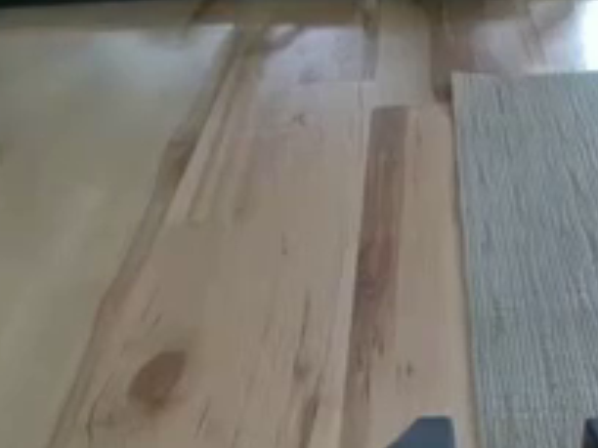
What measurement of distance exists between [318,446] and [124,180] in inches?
8.68

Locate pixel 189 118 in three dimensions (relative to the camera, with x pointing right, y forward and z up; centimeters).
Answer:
(-5.6, 52.8, 5.5)

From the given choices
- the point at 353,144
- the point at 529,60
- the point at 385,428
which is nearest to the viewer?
the point at 385,428

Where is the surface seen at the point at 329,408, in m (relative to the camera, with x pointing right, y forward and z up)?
(0.011, 0.308, -0.060)

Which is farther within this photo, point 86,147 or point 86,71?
point 86,71

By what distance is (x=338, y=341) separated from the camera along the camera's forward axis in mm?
339

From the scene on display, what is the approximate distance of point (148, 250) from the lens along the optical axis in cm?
41.2

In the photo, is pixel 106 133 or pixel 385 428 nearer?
pixel 385 428

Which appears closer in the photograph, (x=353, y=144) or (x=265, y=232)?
(x=265, y=232)

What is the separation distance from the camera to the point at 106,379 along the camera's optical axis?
0.337m

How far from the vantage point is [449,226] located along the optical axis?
1.305ft

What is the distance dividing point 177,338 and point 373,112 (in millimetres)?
205

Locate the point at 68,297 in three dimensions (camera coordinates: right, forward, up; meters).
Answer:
(-0.089, 0.389, -0.030)

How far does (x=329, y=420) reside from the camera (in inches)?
11.89

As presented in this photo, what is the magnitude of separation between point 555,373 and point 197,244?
0.169 meters

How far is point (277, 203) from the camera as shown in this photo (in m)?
0.435

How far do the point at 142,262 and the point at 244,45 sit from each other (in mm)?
252

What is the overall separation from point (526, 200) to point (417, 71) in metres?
0.164

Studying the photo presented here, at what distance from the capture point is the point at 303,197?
437 mm

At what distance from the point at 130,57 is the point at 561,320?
379 mm

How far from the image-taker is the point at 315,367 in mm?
327

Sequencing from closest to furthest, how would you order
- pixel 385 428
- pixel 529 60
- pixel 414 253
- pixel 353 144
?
pixel 385 428 → pixel 414 253 → pixel 353 144 → pixel 529 60

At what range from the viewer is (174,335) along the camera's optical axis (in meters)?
0.354
